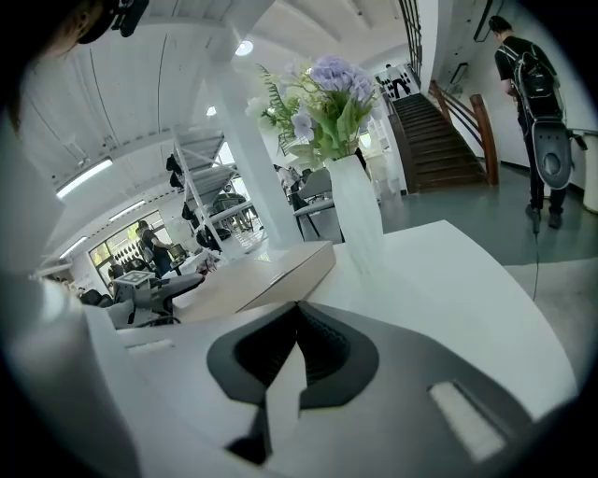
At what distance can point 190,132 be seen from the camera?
3.039ft

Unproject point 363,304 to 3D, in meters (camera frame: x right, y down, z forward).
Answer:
(0.098, 0.111, 0.196)

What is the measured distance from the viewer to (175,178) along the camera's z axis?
1.311 meters

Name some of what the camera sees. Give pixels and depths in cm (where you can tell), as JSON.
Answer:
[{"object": "person", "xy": [533, 112]}, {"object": "folder", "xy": [262, 276]}, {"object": "white vase", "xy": [354, 216], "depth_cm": 22.0}]

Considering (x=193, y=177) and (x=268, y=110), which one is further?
(x=193, y=177)

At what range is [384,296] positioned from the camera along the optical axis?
0.192 m

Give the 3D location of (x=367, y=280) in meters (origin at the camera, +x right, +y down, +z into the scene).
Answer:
(0.125, 0.087, 0.240)

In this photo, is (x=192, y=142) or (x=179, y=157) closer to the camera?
(x=179, y=157)

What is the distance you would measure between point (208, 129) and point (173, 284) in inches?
61.54

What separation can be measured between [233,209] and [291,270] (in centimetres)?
124.1

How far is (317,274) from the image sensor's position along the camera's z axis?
0.282m

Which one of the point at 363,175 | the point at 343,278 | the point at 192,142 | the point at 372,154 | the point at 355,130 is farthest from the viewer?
the point at 372,154

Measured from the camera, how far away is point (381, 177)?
2242mm

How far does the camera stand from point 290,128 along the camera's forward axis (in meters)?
0.204

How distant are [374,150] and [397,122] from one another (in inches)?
26.51

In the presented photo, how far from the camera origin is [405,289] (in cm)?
18.3

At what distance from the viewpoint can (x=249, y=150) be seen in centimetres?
105.6

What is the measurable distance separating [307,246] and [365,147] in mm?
2896
